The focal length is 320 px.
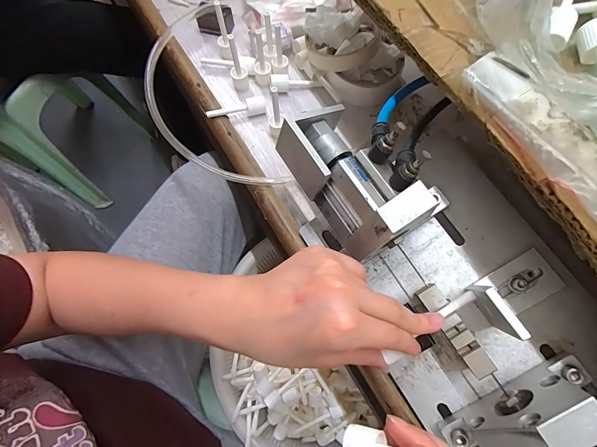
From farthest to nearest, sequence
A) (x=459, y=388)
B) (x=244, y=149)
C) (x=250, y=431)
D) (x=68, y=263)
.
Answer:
(x=250, y=431), (x=244, y=149), (x=68, y=263), (x=459, y=388)

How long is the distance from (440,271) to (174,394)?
0.340 m

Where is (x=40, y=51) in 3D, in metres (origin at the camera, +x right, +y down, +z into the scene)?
(-0.544, -0.363, 0.706)

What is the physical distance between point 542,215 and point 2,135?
1082 millimetres

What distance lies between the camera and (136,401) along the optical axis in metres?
0.331

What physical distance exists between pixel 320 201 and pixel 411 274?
10.0cm

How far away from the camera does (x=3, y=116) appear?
2.493 ft

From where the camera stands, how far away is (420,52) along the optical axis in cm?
21.9

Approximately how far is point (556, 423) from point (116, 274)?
1.028 ft

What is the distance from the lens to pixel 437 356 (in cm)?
24.9

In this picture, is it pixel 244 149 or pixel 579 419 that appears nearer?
pixel 579 419

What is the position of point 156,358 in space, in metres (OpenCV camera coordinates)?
(-0.170, 0.162, 0.381)

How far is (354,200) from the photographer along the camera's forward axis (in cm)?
23.4

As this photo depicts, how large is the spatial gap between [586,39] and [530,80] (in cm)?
5.2

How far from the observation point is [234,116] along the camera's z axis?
1.199ft

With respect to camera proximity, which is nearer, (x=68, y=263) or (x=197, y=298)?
(x=197, y=298)

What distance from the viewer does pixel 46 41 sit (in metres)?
0.698

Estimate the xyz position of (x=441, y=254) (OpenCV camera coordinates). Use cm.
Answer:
(12.1, 2.7, 26.2)

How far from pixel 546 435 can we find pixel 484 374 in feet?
0.153

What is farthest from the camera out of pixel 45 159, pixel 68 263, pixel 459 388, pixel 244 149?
pixel 45 159

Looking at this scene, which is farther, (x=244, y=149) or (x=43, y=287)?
(x=244, y=149)

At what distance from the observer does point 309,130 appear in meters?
0.269

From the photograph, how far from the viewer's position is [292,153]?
0.869ft
